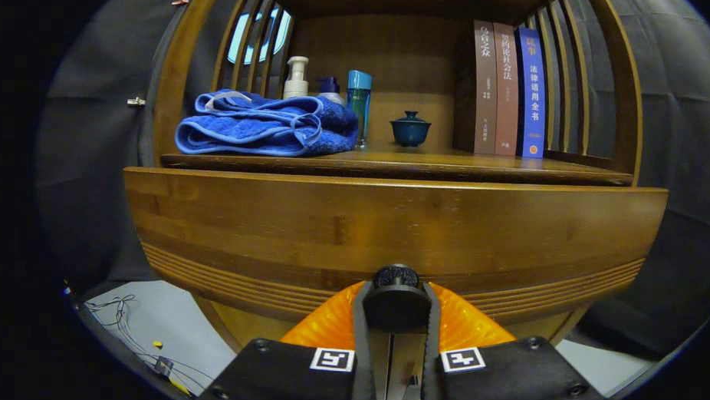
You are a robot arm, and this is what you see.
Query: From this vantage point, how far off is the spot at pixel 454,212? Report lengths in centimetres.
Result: Close to 14.1 cm.
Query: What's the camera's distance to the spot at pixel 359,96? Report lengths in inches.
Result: About 14.4 in from the camera.
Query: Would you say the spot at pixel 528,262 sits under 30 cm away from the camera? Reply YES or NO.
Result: YES
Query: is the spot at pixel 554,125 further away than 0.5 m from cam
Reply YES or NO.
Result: NO
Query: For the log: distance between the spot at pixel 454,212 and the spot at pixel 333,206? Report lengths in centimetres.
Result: Roughly 7.3 cm in a straight line.
